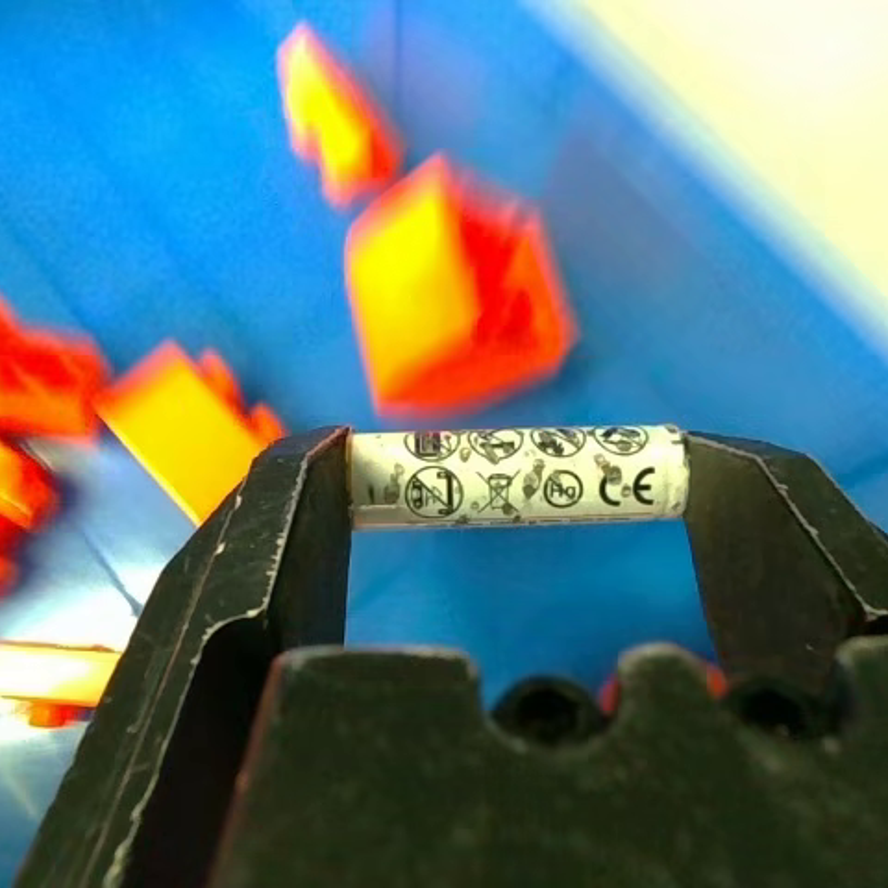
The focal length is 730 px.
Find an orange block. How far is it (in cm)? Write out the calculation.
Pixel: (341, 130)
Endpoints: (290, 140), (361, 90)
Size in pixels = √((361 − 290)² + (140 − 90)²) = 87 px
True size ≈ 2.1 cm
Distance from the camera = focal length × true size / size in pixels = 730 × 2.1 / 87 = 17.6 cm
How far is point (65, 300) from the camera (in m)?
0.154
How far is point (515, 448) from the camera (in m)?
0.103
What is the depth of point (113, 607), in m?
0.140
